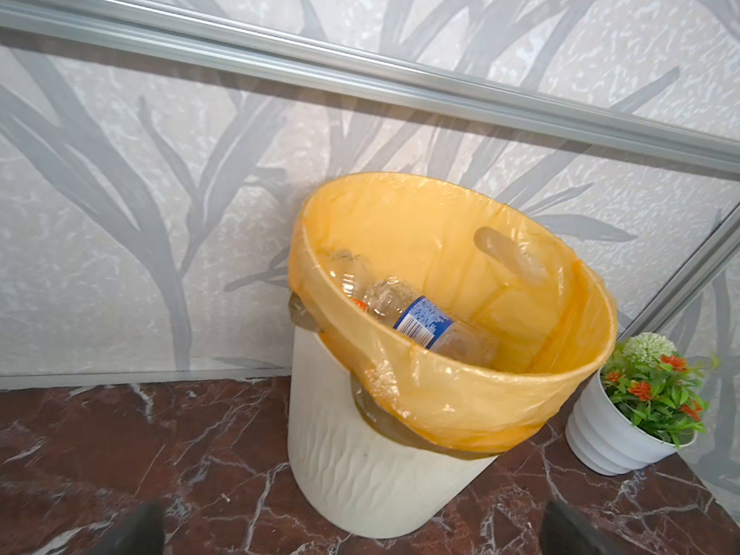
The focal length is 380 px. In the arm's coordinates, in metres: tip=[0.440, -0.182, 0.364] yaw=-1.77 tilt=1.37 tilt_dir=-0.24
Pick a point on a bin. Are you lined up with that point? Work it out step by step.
Bin: at (385, 480)
Where the gripper would land if lowered vertically: below the picture
Gap right in the picture ≈ 0.077 m
Gap up in the picture ≈ 0.127 m
Picture right, in the arm's axes = (cos(yaw), sin(yaw)) = (cos(-1.77), sin(-1.77)) = (-0.198, -0.980)
Picture up, in the arm's axes = (-sin(yaw), cos(yaw)) = (0.980, -0.198)
Move = gap right × picture right + gap up × picture up = 0.077 × (-0.198, -0.980) + 0.127 × (0.980, -0.198) = (0.109, -0.101) m
Target = tip + move = (0.440, -0.182) + (0.109, -0.101) = (0.549, -0.283) m
Distance to move = √(0.109² + (-0.101)²) = 0.149 m
Lined up (within 0.02 m)? 0.149 ≥ 0.02, so no
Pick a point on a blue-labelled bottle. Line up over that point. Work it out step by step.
Blue-labelled bottle: at (426, 323)
Where the gripper would land if lowered vertically: below the picture
Gap right in the picture ≈ 0.107 m
Gap up in the picture ≈ 0.239 m
Picture right, in the arm's axes = (cos(yaw), sin(yaw)) = (cos(-1.77), sin(-1.77)) = (-0.198, -0.980)
Picture up, in the arm's axes = (-sin(yaw), cos(yaw)) = (0.980, -0.198)
Move = gap right × picture right + gap up × picture up = 0.107 × (-0.198, -0.980) + 0.239 × (0.980, -0.198) = (0.213, -0.152) m
Target = tip + move = (0.440, -0.182) + (0.213, -0.152) = (0.653, -0.334) m
Distance to move = √(0.213² + (-0.152)²) = 0.262 m
Lined up before moving (within 0.02 m)? 0.262 ≥ 0.02, so no
